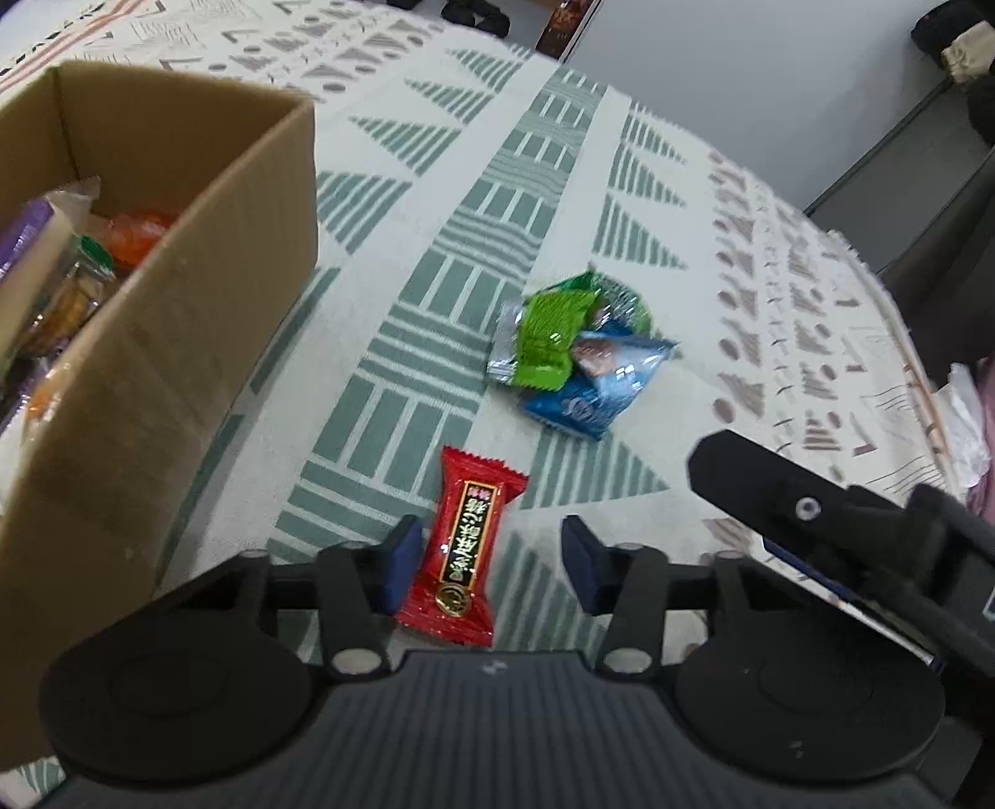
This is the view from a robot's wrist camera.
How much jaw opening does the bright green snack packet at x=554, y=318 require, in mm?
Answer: 22 mm
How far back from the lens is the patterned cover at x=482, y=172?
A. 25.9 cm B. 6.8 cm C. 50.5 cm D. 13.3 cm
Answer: A
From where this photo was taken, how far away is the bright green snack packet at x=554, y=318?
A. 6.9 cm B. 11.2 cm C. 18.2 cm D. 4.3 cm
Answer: C
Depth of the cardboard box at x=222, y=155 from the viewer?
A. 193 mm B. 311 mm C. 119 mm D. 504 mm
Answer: C
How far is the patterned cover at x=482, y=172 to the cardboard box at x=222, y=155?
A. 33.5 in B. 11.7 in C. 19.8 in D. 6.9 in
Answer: D
